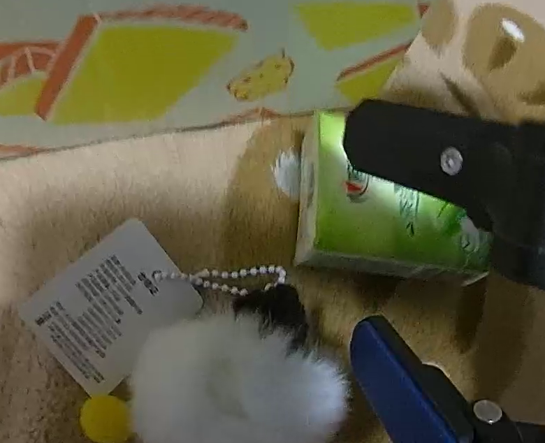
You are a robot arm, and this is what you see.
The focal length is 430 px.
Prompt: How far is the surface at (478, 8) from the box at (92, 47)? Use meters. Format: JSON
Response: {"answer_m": 0.286}

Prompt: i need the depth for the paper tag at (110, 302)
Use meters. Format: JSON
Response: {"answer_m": 0.131}

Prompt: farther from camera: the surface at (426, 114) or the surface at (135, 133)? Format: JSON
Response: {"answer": "surface at (135, 133)"}

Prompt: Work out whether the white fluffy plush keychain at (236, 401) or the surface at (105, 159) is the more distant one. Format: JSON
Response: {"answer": "surface at (105, 159)"}

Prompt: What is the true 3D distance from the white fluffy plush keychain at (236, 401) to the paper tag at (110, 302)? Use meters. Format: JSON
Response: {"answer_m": 0.057}

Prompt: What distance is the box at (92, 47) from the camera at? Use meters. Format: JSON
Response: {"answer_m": 0.107}

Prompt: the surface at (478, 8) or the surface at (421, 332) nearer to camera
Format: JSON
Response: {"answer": "surface at (421, 332)"}

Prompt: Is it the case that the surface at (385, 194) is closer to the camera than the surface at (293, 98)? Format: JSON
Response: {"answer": true}

